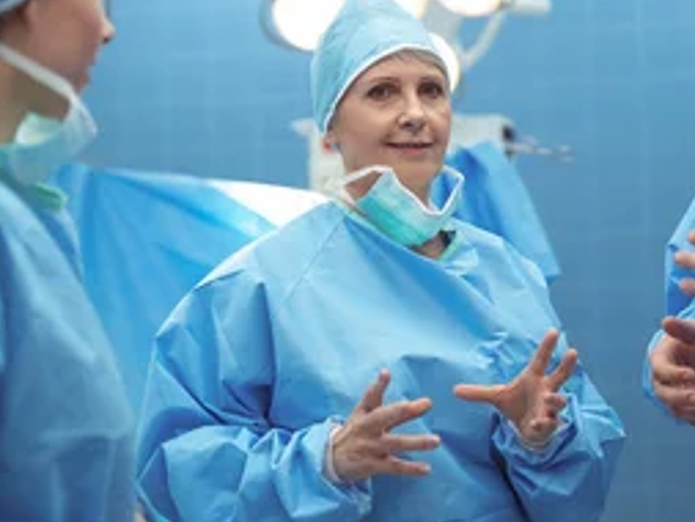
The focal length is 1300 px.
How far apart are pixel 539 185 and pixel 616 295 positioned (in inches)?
18.1

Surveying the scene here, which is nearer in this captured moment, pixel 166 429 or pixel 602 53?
pixel 166 429

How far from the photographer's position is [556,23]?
444 centimetres

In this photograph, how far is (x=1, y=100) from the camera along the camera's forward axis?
1.22 meters

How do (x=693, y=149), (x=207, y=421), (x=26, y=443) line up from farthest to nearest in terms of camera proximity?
(x=693, y=149), (x=207, y=421), (x=26, y=443)

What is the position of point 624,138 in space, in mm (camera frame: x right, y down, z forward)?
(945, -416, 4378)

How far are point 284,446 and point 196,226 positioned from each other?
40.3 inches

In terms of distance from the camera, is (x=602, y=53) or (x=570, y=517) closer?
(x=570, y=517)

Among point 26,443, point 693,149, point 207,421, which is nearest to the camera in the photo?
point 26,443

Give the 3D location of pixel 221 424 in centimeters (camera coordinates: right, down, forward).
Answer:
(-16, 21, 169)

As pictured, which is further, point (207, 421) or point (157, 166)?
point (157, 166)

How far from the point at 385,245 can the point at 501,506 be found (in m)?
0.39

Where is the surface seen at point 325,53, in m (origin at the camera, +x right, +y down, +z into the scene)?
(-0.03, -0.32, 2.02)

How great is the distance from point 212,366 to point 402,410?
34 centimetres

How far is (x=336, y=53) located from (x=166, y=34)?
298 centimetres

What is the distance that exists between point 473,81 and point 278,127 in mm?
723

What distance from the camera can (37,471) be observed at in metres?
1.11

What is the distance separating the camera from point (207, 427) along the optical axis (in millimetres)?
1671

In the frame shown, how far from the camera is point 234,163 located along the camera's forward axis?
4.76 metres

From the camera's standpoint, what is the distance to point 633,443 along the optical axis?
14.3 feet

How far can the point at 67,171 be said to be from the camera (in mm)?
2515

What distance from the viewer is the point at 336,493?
1548 millimetres

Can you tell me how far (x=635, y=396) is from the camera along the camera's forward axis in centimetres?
434
